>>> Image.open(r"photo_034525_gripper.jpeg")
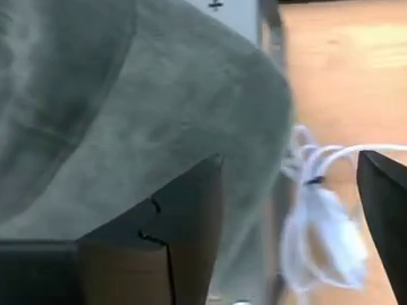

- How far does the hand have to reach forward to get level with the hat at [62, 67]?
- 3.5 cm
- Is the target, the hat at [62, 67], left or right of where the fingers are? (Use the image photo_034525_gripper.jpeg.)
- Left
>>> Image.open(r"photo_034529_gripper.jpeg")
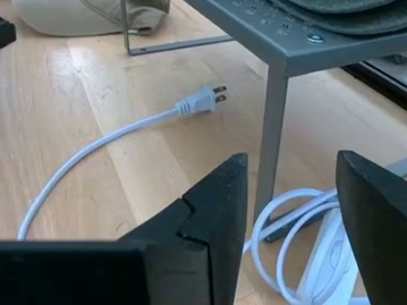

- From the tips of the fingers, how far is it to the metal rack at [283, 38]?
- 9.6 cm
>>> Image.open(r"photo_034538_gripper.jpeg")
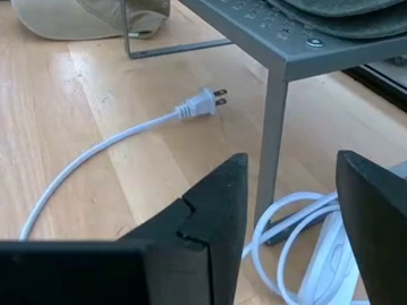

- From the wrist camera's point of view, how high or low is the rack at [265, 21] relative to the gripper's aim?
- Up by 2.6 cm
